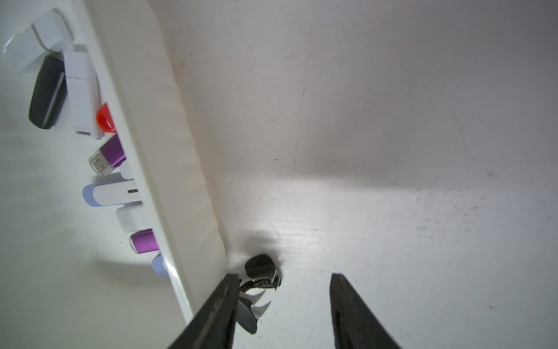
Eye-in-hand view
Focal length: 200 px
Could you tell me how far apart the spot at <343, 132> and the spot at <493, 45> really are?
About 0.090 m.
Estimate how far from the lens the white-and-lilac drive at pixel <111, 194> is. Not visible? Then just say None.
About 0.154 m.
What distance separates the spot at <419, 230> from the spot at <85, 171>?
About 0.258 m.
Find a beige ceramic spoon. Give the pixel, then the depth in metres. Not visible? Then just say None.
None
